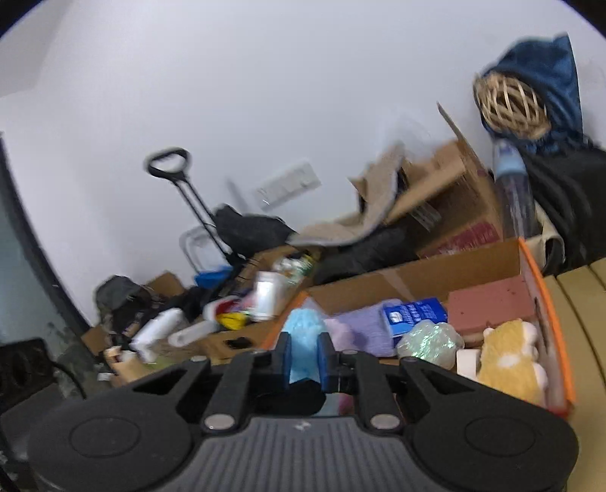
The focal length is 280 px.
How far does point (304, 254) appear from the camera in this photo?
64.8 cm

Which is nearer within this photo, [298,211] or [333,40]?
[333,40]

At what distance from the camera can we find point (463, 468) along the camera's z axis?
3.7 centimetres

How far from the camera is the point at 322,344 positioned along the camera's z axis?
4.77 inches

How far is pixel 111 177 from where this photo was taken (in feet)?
3.916

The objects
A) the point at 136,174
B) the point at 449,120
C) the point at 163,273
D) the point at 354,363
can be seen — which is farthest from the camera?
the point at 163,273

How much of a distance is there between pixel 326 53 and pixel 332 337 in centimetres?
81.2

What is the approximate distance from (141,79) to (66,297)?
1364 mm

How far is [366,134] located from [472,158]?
42.1 centimetres

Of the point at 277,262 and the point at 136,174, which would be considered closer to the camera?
the point at 277,262

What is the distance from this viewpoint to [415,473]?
0.128 feet

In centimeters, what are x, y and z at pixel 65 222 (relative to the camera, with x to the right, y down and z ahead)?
(-157.8, -33.7, 134.2)

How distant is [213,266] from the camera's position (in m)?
1.269

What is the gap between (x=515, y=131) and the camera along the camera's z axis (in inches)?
18.55

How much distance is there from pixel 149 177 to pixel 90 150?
552 mm

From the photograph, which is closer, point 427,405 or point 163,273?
point 427,405

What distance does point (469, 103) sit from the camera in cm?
59.3

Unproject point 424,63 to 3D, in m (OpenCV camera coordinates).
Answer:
(0.339, -0.595, 0.579)

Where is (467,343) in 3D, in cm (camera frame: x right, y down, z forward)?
(16.3, 7.0, 24.2)

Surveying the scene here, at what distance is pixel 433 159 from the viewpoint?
643mm

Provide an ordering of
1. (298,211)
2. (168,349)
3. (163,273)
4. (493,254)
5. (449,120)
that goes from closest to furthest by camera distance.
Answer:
(493,254) → (449,120) → (168,349) → (298,211) → (163,273)

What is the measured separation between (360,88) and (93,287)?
1.836 meters

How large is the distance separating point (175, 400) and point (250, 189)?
1.021 metres
